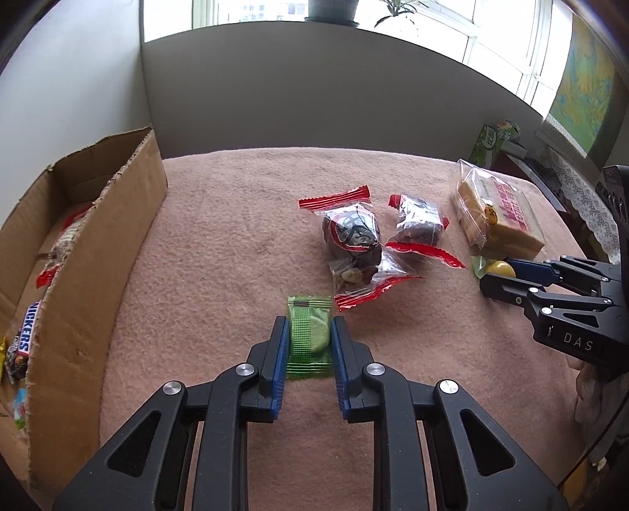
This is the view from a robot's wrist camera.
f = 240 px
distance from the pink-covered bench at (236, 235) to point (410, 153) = 74.7 centimeters.
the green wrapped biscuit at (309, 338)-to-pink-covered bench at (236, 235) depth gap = 4.4 centimeters.
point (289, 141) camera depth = 62.8 centimeters.
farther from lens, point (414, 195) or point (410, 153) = Point (410, 153).
